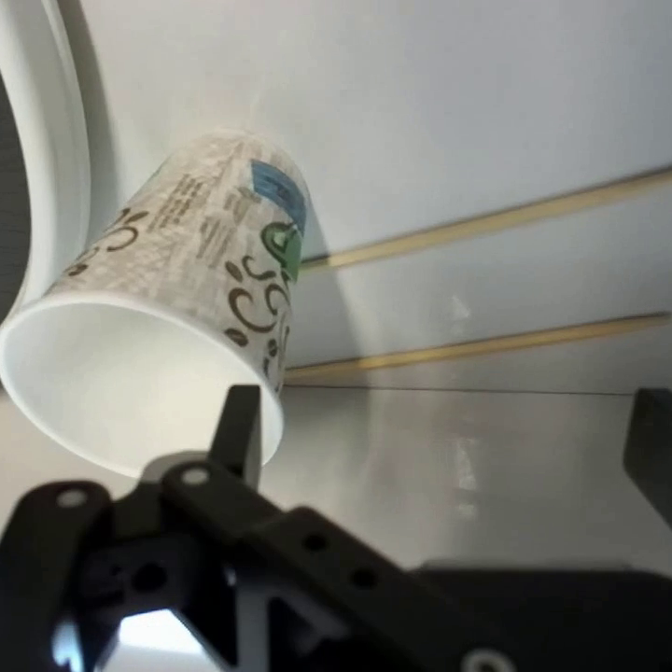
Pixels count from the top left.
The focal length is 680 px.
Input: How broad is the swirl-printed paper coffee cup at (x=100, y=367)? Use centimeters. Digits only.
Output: 7.6
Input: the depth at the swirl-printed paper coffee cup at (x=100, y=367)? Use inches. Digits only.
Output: 9.3
